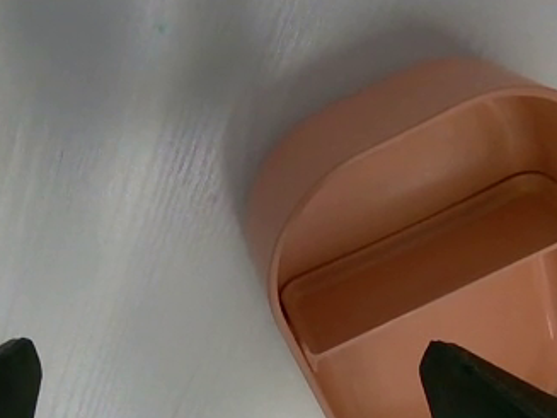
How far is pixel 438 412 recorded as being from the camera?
13.9 cm

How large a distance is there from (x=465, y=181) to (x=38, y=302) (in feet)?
0.469

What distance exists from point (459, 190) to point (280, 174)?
0.213 feet

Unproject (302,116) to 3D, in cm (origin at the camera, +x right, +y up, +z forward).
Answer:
(0.7, 2.7, 20.2)

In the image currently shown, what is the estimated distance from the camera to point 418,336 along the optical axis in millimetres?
249

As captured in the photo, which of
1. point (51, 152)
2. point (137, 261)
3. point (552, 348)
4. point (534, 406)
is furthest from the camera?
point (552, 348)

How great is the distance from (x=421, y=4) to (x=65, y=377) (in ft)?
0.542

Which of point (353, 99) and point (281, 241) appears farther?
point (353, 99)

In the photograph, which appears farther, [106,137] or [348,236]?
[348,236]

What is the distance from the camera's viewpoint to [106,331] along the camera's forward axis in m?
0.219

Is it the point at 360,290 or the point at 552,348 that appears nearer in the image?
the point at 360,290

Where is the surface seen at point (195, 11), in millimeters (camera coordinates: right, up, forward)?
(-22, 52, 181)

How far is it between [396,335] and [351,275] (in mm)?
42

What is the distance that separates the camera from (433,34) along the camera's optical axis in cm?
20.1

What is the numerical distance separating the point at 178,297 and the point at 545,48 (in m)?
0.140

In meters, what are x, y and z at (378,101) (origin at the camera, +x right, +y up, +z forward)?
(0.028, 0.029, 0.190)

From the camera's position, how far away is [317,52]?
194mm

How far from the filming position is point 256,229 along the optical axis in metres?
0.197

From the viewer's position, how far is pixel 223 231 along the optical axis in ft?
0.698

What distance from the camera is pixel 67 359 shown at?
0.220m

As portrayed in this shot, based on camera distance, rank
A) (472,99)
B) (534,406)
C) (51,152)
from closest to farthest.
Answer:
(534,406) < (472,99) < (51,152)

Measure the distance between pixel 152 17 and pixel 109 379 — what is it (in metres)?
0.124

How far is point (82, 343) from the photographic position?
0.218m
